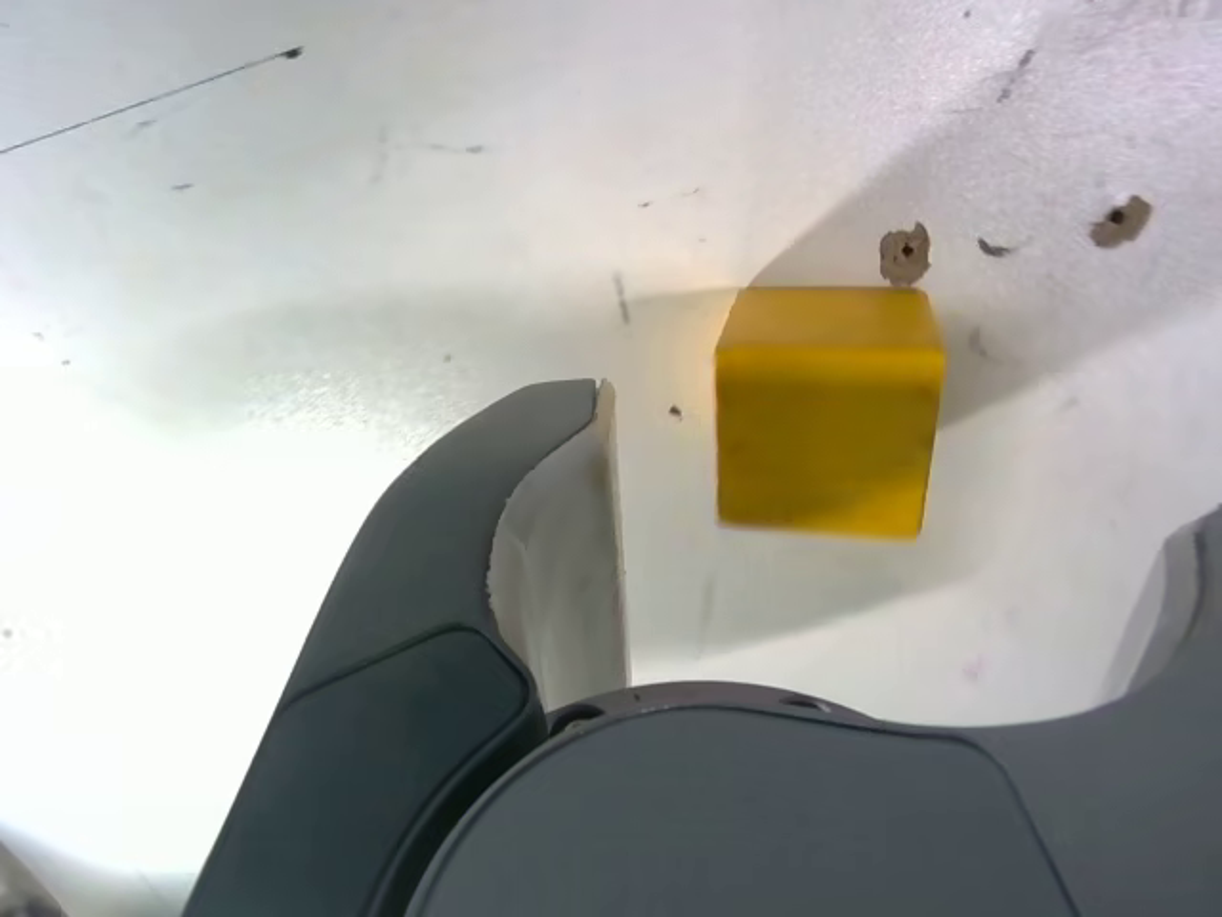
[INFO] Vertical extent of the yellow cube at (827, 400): 1.7 inches.
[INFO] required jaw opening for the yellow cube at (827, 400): 1.5 inches.
